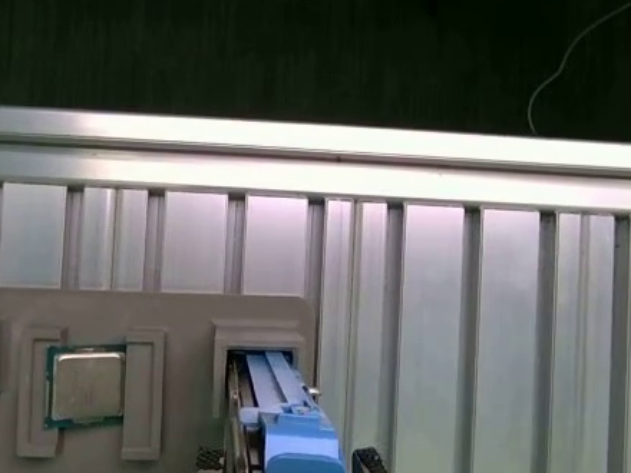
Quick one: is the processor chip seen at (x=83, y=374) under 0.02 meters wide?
no
